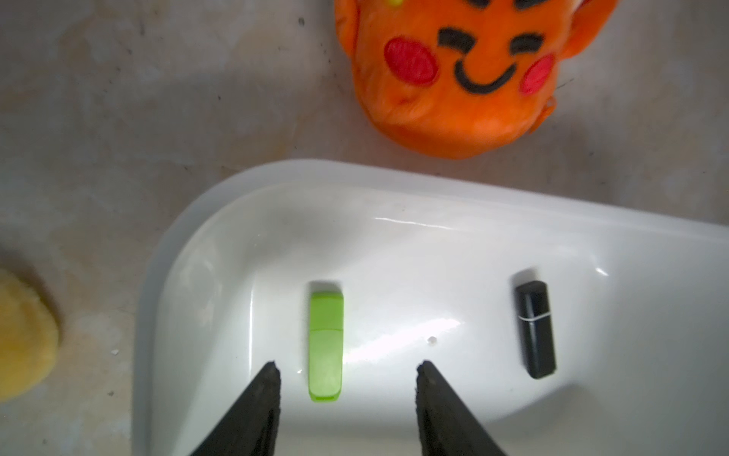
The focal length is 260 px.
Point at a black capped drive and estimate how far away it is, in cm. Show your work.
Position in the image: (535, 329)
Opposite edges: (529, 281), (541, 378)
Size in pixels = √((541 - 529)² + (378 - 281)²) = 98 px
Real size ≈ 5.6 cm
Distance = focal length × real size / size in pixels = 260 × 5.6 / 98 = 14.9 cm
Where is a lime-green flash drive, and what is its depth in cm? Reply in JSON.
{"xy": [325, 341], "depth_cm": 13.4}
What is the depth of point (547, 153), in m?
0.145
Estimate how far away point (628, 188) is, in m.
0.154
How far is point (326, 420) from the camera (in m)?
0.152
